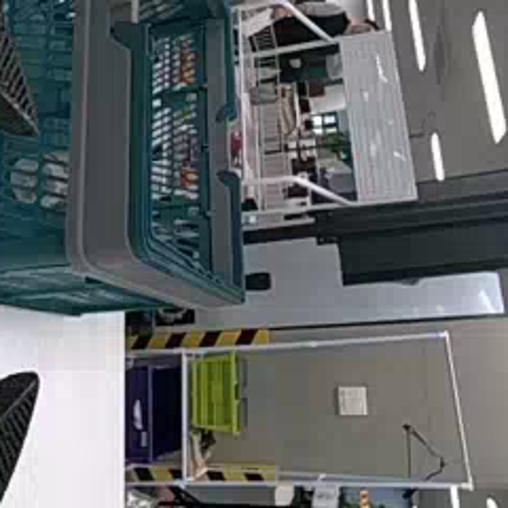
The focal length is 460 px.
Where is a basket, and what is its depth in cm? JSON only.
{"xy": [214, 371], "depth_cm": 201.4}
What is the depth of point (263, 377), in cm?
226.3
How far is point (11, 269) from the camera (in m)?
0.336
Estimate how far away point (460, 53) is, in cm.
493.5
